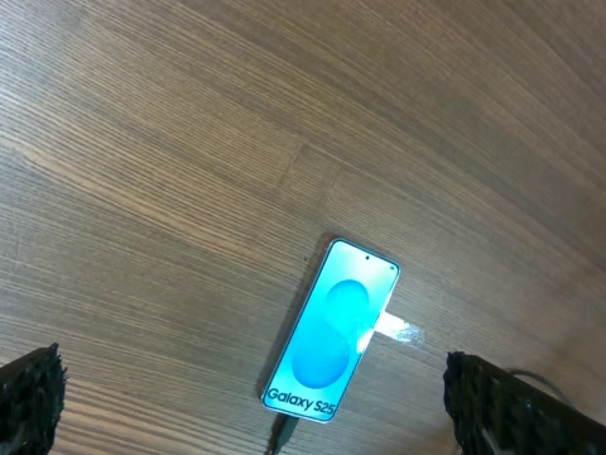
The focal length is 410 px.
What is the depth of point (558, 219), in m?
0.40
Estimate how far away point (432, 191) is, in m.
0.35
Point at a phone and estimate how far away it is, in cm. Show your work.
Location: (357, 276)
Edges: (295, 415), (368, 252)
Span in the image = √((368 - 295)² + (415 - 252)²) = 179 px
Physical span ≈ 14.4 cm
Depth = focal length · physical span / span in the image = 410 · 14.4 / 179 = 33.0 cm
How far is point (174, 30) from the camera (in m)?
0.27
